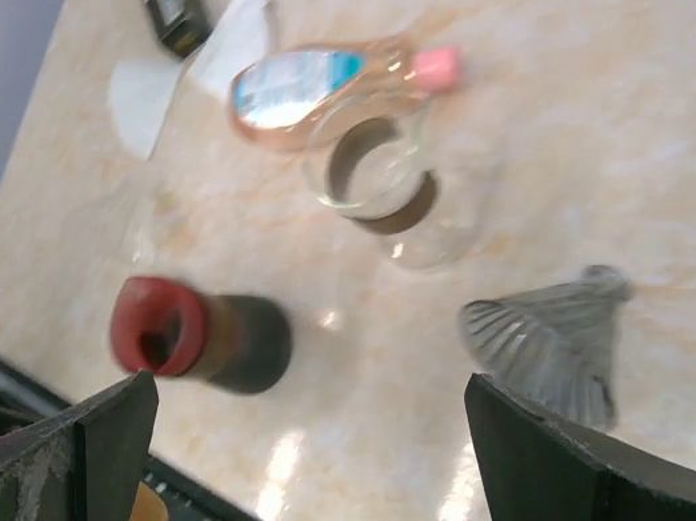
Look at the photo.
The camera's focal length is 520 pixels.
<question>Does the cone lie left or right of the jaws?</question>
<answer>right</answer>
<question>Should the hand be moved left or right to match up with the pink-capped bottle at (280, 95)?</question>
<answer>left</answer>
<question>what's the forward distance to the pink-capped bottle from the fingertips along the gripper's axis
A rough figure will do.</question>
<answer>35 centimeters</answer>
<question>How much does the wrist need to advance for the fingertips to be even with the cone? A rough figure will do.</question>
<answer>10 centimeters</answer>
